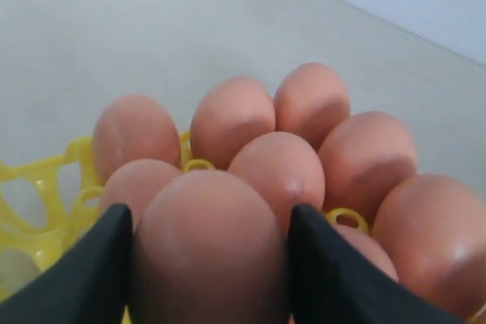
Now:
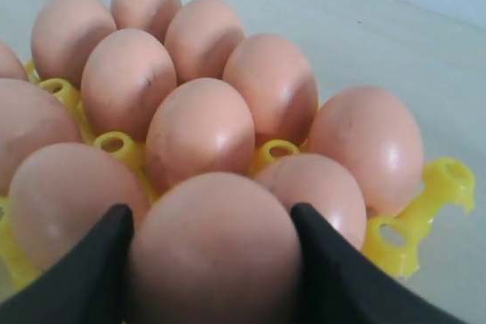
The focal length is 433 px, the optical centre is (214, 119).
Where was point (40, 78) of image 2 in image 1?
[190, 151]
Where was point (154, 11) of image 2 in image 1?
[317, 109]
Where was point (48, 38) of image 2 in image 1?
[209, 117]
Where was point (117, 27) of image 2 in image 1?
[274, 117]
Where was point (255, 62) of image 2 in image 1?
[430, 204]
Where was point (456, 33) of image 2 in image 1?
out of view
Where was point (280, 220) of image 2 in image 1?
moved
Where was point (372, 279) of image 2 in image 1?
on the gripper
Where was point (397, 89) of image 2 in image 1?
out of view
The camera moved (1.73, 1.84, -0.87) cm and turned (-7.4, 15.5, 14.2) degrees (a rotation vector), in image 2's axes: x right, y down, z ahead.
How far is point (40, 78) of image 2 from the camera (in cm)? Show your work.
Same point in image 1: (190, 151)
Lens distortion: small
Corrected for the turn = (190, 151) rotated by (7.4, -15.5, -14.2) degrees = (71, 116)
Disparity in y = 116 - 78 = 38 px
Pixels from centre = 116 - 119 = -3 px
Depth = (focal length * move down - pixels from centre * move ahead) / disparity = (433 * 1.84 - (-3) * (-0.87)) / 38 = (796.72 - 2.61) / 38 = 794.11 / 38 = 20.9 cm
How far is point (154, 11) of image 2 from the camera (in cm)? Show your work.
Same point in image 1: (317, 109)
Lens distortion: small
Corrected for the turn = (317, 109) rotated by (7.4, -15.5, -14.2) degrees = (187, 43)
Disparity in x = 187 - 154 = 33 px
Pixels from centre = 187 - 214 = -27 px
Depth = (focal length * move right - pixels from centre * move ahead) / disparity = (433 * 1.73 - (-27) * (-0.87)) / 33 = (749.09 - 23.49) / 33 = 725.6 / 33 = 22.0 cm
